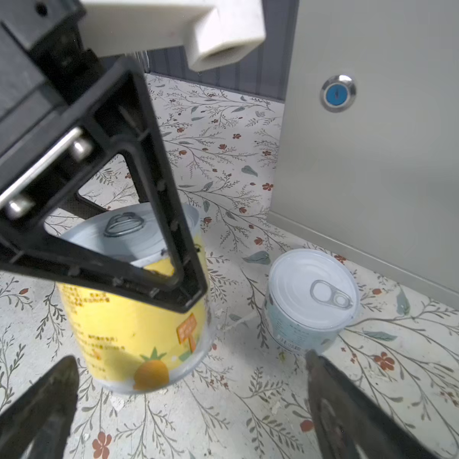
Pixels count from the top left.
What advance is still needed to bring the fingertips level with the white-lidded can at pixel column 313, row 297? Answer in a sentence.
Along the tool axis, the white-lidded can at pixel column 313, row 297 sits beyond the tool tip by 10.9 cm.

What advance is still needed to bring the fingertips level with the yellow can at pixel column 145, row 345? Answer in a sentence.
Along the tool axis, the yellow can at pixel column 145, row 345 sits beyond the tool tip by 1.8 cm.

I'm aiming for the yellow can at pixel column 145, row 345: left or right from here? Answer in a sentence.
With the gripper as reference, the yellow can at pixel column 145, row 345 sits to the left.

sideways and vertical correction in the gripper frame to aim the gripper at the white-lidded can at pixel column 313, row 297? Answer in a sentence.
The alignment correction needed for the white-lidded can at pixel column 313, row 297 in the tool frame is 10.5 cm right and 6.6 cm down.

